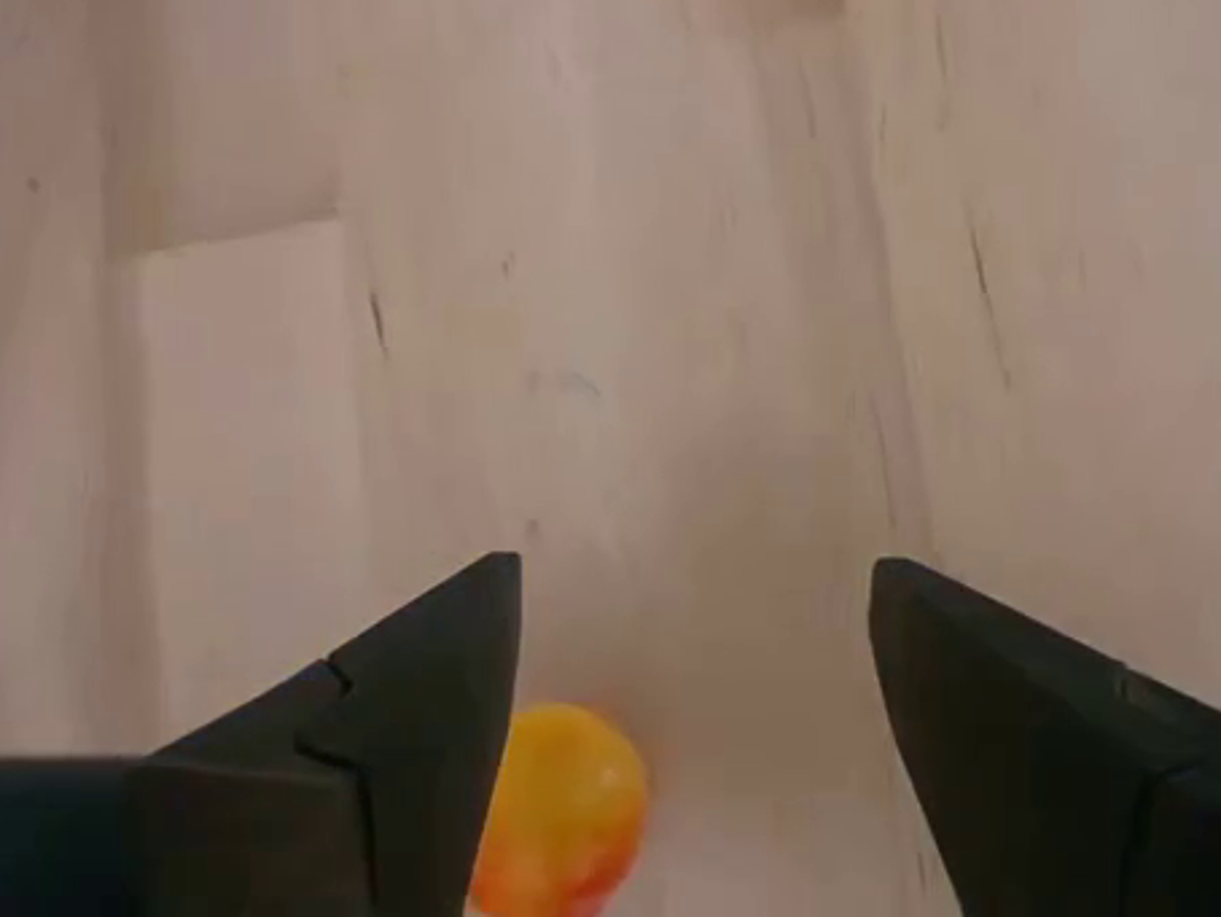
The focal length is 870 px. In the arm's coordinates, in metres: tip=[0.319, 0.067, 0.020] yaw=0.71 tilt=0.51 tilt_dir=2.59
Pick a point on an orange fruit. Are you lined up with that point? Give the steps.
Orange fruit: pixel (558, 808)
Where the gripper would land: (726, 577)
Gap right in the image ≈ -0.022 m
Gap up in the image ≈ -0.031 m
Image right, in the arm's axes = (cos(yaw), sin(yaw)) = (cos(0.71), sin(0.71)) = (0.758, 0.652)
Image up, in the arm's axes = (-sin(yaw), cos(yaw)) = (-0.652, 0.758)
Move = gap right × image right + gap up × image up = -0.022 × (0.758, 0.652) + (-0.031) × (-0.652, 0.758) = (0.004, -0.038) m
New position = tip + move = (0.319, 0.067) + (0.004, -0.038) = (0.323, 0.029) m
Length of the move = √(0.004² + (-0.038)²) = 0.038 m
Lined up (within 0.02 m)? 0.038 ≥ 0.02, so no
